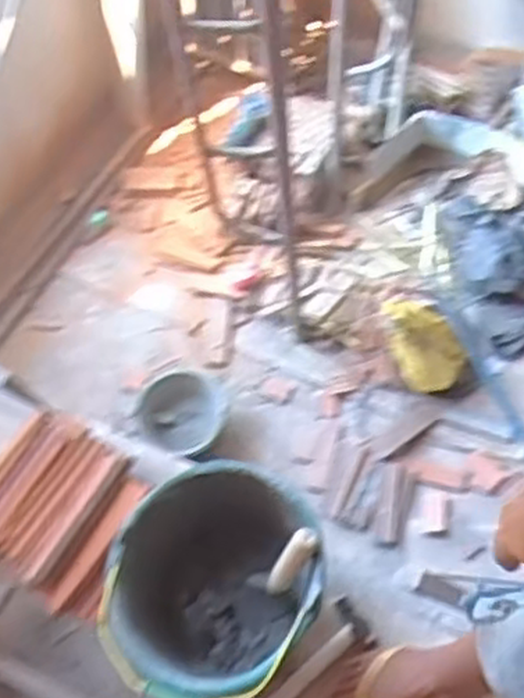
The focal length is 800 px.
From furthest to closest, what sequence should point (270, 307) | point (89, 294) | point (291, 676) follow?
point (89, 294)
point (270, 307)
point (291, 676)

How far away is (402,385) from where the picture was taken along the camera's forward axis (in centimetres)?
246.3

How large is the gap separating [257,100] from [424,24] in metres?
0.62

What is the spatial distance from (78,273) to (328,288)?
887 mm

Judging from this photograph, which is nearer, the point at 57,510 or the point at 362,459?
the point at 57,510

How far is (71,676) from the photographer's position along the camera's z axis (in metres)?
2.18

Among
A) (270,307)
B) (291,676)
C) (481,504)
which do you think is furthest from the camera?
(270,307)

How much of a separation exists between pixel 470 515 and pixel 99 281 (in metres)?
1.45

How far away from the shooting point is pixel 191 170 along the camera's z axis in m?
2.85

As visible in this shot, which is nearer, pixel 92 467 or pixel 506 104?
pixel 92 467

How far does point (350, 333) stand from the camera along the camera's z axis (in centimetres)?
252.0

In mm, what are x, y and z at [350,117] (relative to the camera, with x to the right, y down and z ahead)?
(312, -810, 2748)

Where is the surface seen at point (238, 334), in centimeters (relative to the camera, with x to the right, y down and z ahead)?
(-7.4, -4.9, 256.8)

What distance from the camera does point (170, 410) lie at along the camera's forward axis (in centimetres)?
246.1

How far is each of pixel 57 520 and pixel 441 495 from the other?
1307 millimetres

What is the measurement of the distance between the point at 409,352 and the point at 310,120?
2.756ft

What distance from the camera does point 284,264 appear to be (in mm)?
2580

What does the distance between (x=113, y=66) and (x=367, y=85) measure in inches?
34.79

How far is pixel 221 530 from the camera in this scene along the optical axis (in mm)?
1171

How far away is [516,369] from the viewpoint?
2.48 m

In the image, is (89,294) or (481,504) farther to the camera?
(89,294)

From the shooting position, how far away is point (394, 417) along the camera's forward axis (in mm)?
2446

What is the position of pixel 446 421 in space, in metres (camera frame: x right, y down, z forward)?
(0.566, 0.221, 2.434)
